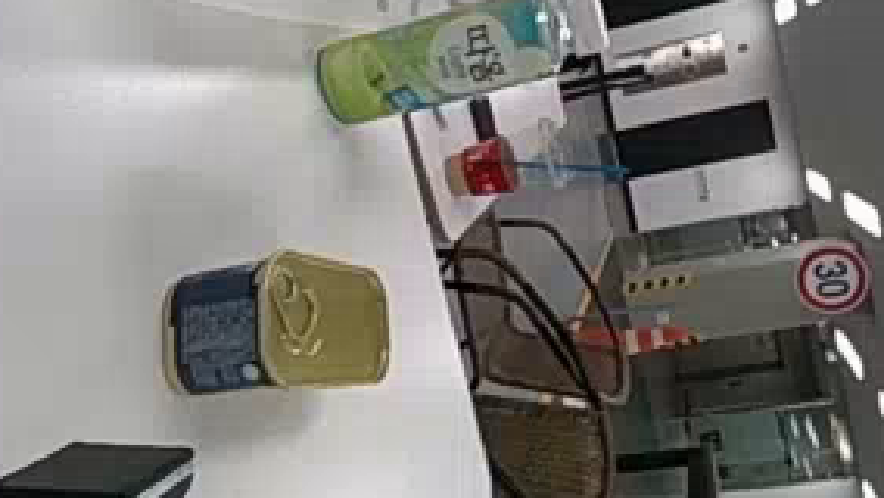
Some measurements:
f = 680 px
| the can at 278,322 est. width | 50mm |
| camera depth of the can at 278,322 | 262mm |
